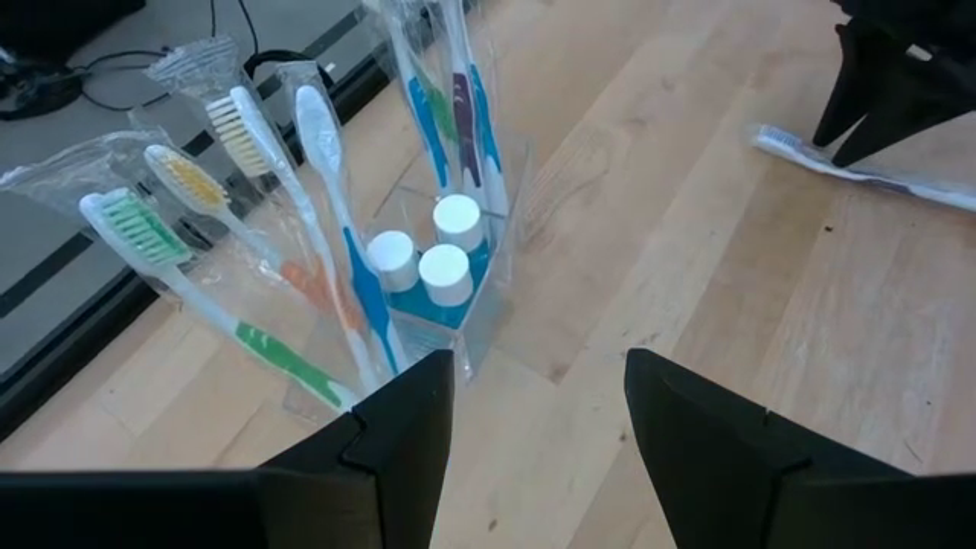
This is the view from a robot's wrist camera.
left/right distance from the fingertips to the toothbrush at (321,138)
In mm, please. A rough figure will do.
left by 75

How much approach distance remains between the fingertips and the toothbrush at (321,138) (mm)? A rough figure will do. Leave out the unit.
97

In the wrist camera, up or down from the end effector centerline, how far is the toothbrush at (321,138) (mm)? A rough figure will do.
up by 42

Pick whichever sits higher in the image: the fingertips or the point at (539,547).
the fingertips

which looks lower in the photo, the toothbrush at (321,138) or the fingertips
the fingertips

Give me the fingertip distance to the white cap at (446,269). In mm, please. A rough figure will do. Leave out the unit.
114

